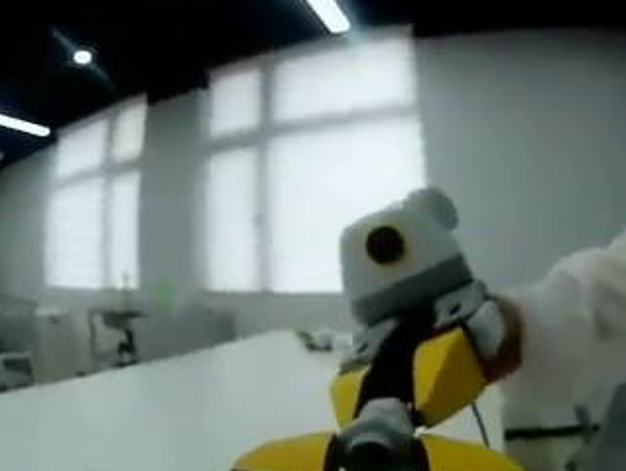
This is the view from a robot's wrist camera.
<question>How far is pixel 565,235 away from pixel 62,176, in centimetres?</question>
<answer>about 434.8 cm</answer>
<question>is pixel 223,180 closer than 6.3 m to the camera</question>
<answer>yes</answer>
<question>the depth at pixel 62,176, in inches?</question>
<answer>about 143.8 in</answer>
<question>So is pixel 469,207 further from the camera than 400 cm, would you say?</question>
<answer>no</answer>
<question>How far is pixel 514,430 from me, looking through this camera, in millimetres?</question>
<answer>about 2046 mm</answer>
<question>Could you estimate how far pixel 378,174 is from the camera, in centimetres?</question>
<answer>about 249.3 cm</answer>
